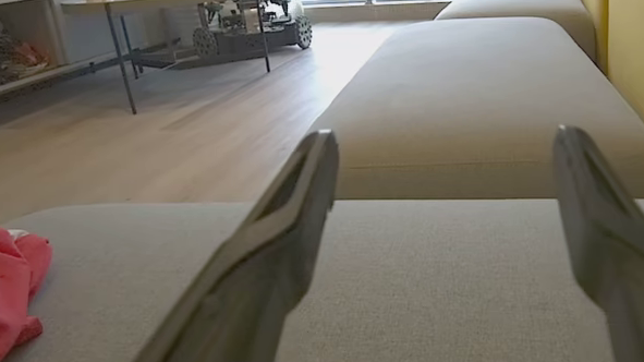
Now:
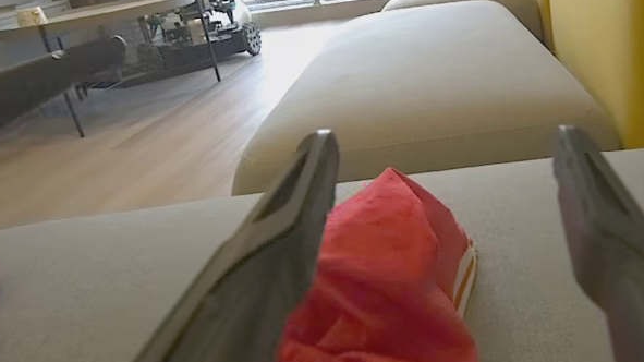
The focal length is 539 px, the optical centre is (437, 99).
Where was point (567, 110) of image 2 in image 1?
[625, 146]
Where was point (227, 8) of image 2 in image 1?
[282, 0]
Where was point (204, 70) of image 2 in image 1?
[255, 59]
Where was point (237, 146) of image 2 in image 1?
[280, 138]
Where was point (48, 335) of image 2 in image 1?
[96, 331]
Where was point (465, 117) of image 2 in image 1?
[520, 142]
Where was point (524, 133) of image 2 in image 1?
hidden
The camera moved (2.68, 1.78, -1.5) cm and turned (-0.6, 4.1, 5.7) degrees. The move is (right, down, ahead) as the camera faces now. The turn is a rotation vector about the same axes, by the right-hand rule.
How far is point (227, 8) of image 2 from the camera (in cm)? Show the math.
Same point in image 1: (282, 0)
Lens distortion: small
Corrected for the turn = (282, 0) rotated by (0.6, -4.1, -5.7) degrees = (229, 10)
Shift in x = 229 − 227 = 2 px, too small to triangulate
Depth ≈ 316.8 cm
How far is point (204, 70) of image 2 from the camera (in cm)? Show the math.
Same point in image 1: (255, 59)
Lens distortion: small
Corrected for the turn = (255, 59) rotated by (0.6, -4.1, -5.7) degrees = (207, 73)
Shift in x = 207 − 204 = 3 px, too small to triangulate
Depth ≈ 300.3 cm
